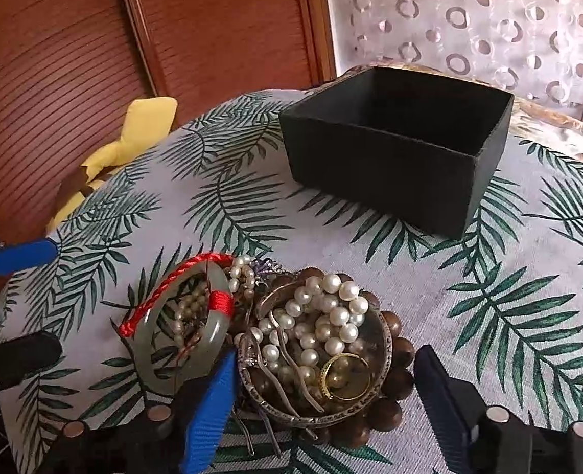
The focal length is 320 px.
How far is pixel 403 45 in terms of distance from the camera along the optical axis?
1.728m

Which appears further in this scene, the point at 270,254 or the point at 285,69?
the point at 285,69

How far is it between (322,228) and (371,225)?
0.030 m

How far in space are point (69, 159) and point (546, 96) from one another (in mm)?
2260

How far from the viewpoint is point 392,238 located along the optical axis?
0.175m

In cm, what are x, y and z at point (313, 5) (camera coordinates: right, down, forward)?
(5.6, -98.6, 107.0)

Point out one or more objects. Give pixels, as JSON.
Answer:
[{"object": "pale jade bangle", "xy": [177, 336]}, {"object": "gold ring", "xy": [345, 377]}]

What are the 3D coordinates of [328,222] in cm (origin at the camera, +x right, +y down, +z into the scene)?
(2.3, -0.9, 19.6)

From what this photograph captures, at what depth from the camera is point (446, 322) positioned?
130 mm

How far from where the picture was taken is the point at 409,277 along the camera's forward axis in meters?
0.153

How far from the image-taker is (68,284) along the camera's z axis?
0.219 meters

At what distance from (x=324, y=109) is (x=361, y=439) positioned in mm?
211

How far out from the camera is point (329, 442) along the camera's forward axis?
103mm

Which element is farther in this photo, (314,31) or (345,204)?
(314,31)

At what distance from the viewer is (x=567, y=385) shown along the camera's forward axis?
88 mm

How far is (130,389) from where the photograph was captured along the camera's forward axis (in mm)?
140

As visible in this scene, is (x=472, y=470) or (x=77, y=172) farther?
(x=77, y=172)

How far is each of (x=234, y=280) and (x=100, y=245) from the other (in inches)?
7.05
